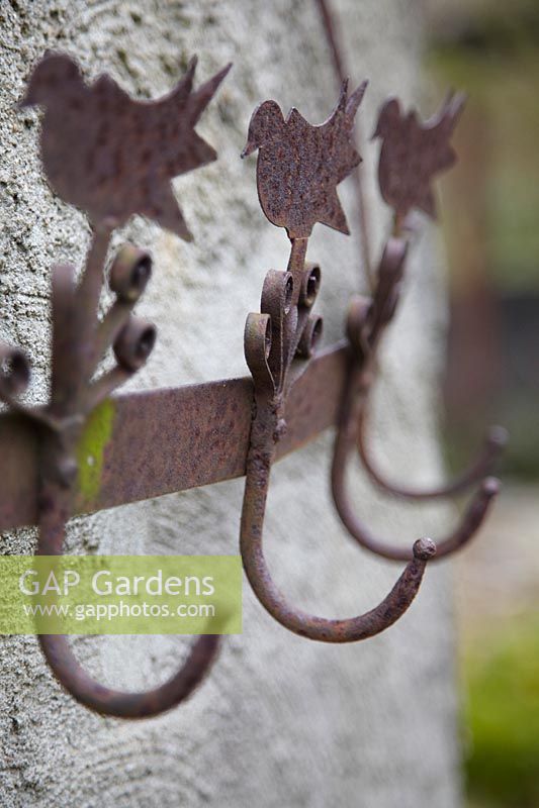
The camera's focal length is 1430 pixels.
Next: overall length of the curved hook at pixel column 267, row 428.
[1] 8.1 inches
[2] 5.1 inches
2
What depth would a depth sensor at the camera report for the curved hook at pixel column 267, row 428?
[1] 44.2 inches
[2] 20.3 inches
2
